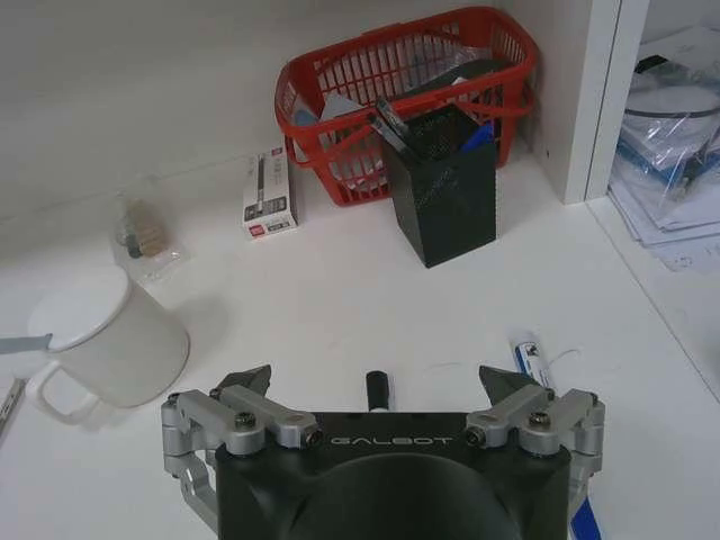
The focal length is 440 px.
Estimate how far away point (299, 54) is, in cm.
52.5
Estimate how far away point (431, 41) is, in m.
0.513
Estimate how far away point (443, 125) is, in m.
0.382
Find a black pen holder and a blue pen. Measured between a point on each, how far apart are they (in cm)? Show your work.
Black pen holder: at (442, 190), depth ≈ 35.0 cm
Blue pen: at (529, 358), depth ≈ 30.8 cm
Gap in the image plane ≈ 13.7 cm
Depth gap = 35.0 - 30.8 = 4.2 cm
Straight-line distance = √(gap in the image plane² + depth gap²) = √(13.7² + 4.2²) = 14.3 cm
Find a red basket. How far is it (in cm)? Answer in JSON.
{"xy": [394, 80], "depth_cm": 53.7}
